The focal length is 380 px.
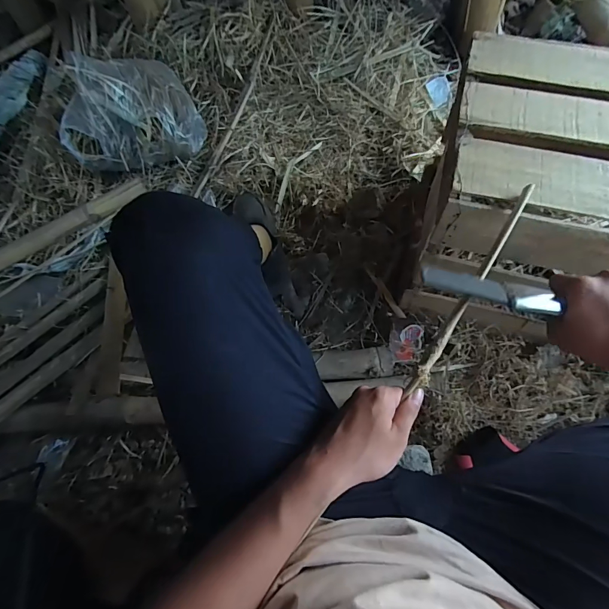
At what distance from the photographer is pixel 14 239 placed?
87.3 centimetres

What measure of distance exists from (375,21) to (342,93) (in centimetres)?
24.1

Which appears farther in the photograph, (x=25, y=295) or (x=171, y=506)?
(x=25, y=295)

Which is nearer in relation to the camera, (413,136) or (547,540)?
(547,540)

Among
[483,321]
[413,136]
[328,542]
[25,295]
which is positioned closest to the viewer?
[328,542]

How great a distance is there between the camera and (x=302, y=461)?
34.7 cm

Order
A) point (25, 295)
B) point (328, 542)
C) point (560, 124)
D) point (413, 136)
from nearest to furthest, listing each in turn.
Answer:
point (328, 542)
point (560, 124)
point (25, 295)
point (413, 136)

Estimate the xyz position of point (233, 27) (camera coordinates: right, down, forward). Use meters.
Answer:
(-0.193, -0.747, 1.022)

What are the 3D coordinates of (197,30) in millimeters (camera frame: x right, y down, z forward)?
(-292, -747, 1034)

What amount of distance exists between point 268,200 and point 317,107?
321mm

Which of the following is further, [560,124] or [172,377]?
[560,124]

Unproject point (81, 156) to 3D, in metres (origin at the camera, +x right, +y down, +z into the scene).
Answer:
(-0.503, -0.335, 0.856)

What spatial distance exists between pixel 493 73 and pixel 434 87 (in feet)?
1.742

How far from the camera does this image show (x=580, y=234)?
47.0cm

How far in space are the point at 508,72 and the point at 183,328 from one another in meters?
0.604

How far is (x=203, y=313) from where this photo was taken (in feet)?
1.174

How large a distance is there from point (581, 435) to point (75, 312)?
823 millimetres

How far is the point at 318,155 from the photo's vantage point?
965 millimetres

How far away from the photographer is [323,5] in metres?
1.072

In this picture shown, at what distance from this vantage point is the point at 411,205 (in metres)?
0.876

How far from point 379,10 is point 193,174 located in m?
0.743

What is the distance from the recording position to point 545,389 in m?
0.654

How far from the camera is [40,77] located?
1.114m
